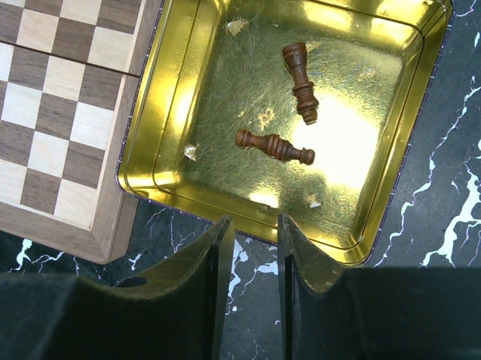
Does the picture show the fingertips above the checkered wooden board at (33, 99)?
no
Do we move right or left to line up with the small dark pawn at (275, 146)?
right
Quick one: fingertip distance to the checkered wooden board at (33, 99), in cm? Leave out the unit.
21.6
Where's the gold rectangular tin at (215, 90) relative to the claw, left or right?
left
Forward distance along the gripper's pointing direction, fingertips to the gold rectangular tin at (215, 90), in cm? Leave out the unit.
13.4
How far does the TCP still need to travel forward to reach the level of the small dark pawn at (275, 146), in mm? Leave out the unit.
85
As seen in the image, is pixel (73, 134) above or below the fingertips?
above
